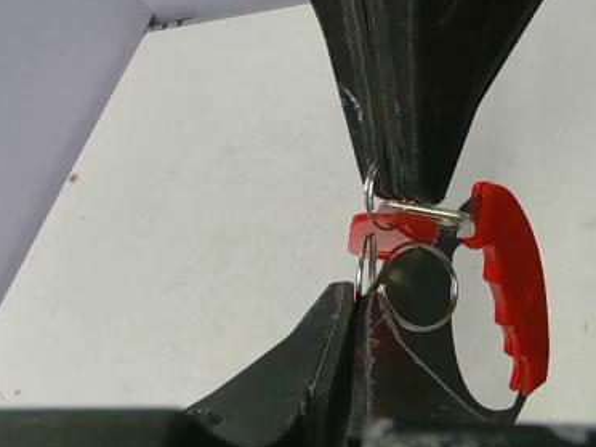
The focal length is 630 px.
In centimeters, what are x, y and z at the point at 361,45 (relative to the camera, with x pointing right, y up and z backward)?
(1.4, 4.0, -14.2)

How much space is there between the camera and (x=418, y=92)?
5.40 inches

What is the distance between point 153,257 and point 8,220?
21.2 centimetres

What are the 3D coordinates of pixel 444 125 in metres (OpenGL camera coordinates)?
(0.035, 0.023, -0.147)

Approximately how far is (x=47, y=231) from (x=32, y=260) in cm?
4.0

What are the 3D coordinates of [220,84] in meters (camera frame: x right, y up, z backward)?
(-0.094, 0.172, -0.798)

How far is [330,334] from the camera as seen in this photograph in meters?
0.110

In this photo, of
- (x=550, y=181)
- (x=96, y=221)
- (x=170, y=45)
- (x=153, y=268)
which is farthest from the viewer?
(x=170, y=45)

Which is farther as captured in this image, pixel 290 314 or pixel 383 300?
pixel 290 314

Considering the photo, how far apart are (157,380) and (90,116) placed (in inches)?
17.17

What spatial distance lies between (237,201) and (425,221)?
0.525m

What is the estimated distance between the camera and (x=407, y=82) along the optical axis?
0.137 meters

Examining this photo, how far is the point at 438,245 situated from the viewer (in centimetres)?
16.0

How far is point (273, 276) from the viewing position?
1.950 ft

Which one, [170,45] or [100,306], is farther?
[170,45]

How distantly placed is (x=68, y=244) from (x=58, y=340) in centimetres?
12.8

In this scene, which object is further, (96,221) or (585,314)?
(96,221)

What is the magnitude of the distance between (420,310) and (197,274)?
499 mm

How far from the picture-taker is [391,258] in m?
0.155

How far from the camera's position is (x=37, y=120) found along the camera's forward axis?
2.679 ft

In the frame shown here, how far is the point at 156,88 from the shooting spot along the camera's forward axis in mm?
857

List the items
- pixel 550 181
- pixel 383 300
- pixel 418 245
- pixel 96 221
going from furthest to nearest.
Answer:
1. pixel 96 221
2. pixel 550 181
3. pixel 418 245
4. pixel 383 300

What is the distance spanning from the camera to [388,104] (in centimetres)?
14.2
